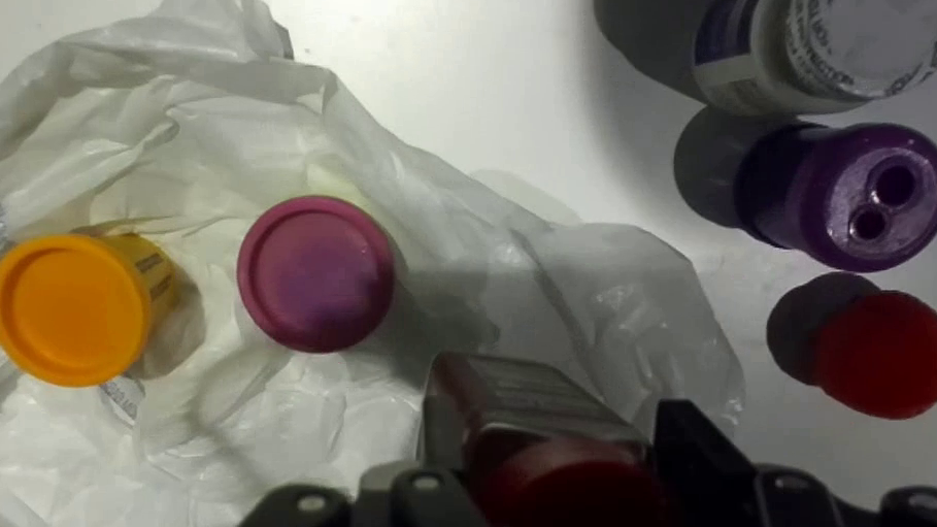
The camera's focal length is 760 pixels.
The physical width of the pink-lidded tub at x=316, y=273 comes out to 50 millimetres.
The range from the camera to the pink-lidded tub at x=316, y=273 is 245 millimetres.
